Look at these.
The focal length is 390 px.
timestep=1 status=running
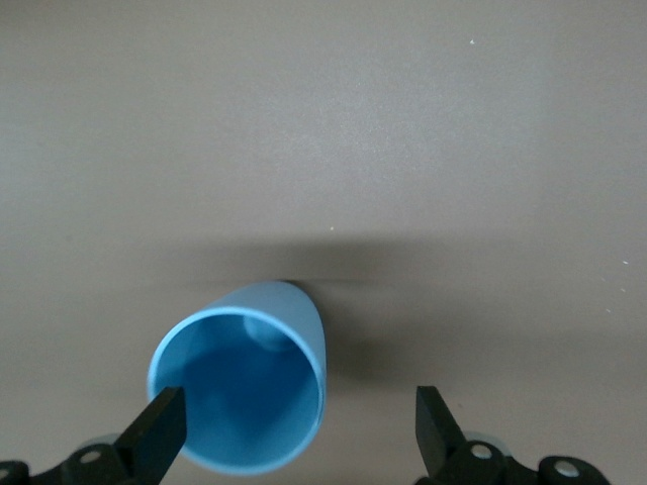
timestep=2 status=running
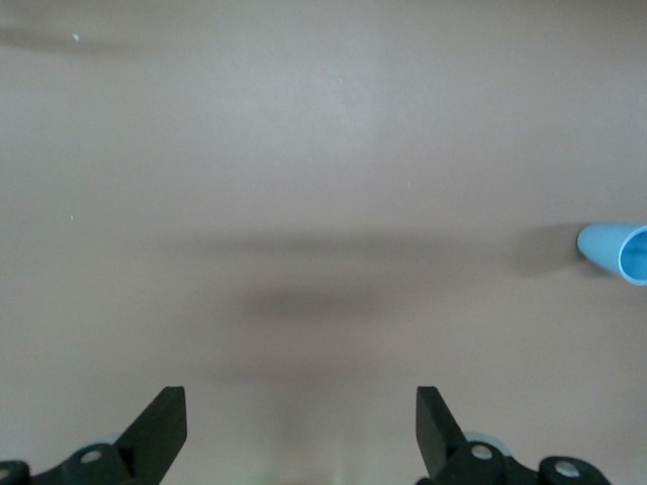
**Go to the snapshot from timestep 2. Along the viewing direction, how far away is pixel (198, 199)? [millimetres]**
Its depth is about 575 millimeters.

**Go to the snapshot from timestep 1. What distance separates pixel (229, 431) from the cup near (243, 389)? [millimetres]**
About 35 millimeters, straight-line.

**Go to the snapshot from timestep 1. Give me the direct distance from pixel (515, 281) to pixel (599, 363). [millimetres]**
It comes to 84 millimeters.

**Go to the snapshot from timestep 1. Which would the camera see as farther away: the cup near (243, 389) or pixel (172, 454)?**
The cup near (243, 389) is the more distant one.

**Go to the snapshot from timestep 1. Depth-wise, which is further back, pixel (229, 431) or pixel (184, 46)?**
Pixel (184, 46) is more distant.

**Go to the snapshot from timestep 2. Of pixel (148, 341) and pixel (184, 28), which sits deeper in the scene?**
It's pixel (148, 341).

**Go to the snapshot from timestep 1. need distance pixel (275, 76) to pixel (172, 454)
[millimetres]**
Roughly 218 millimeters in a straight line.

